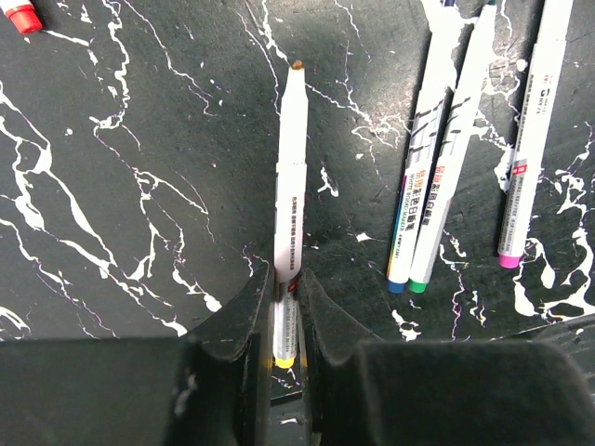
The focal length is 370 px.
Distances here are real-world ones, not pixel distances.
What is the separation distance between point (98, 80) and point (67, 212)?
2.94 inches

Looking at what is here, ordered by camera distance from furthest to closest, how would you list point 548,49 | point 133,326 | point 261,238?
point 133,326 → point 261,238 → point 548,49

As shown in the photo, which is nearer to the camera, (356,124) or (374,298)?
(356,124)

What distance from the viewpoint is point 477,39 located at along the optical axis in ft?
0.446

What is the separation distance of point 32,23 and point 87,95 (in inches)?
1.22

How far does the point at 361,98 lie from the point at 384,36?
2.5 cm

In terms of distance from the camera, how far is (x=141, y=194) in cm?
18.4

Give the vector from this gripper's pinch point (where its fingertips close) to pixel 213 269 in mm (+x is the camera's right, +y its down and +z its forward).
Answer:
(-41, 6, 54)

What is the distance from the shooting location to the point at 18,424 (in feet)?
0.097

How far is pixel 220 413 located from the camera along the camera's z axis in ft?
0.147

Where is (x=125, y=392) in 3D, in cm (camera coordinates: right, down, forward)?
(-1.4, 1.4, 3.1)

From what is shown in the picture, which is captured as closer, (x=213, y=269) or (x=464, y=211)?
(x=464, y=211)

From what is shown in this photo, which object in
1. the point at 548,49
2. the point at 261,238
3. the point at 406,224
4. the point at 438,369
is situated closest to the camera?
the point at 438,369

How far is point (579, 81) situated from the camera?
143 mm

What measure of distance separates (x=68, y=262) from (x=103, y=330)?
53 millimetres

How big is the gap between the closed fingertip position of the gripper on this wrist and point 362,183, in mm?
57

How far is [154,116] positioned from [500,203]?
6.49 inches

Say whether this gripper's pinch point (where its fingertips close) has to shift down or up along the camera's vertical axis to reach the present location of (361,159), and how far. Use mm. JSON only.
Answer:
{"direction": "up", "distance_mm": 49}

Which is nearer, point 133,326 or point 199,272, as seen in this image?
point 199,272

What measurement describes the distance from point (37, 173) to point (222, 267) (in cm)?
10.5

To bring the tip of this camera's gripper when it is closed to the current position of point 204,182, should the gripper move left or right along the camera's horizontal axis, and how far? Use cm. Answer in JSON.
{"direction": "left", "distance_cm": 4.0}

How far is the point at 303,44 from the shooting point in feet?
0.475

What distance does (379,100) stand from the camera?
153mm

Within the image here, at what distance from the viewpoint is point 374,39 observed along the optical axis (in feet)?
0.466

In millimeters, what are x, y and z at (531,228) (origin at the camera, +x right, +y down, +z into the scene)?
(117, 1, 175)

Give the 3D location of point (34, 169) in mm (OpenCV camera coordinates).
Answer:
(-129, -28, 182)

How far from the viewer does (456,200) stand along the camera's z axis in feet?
0.563
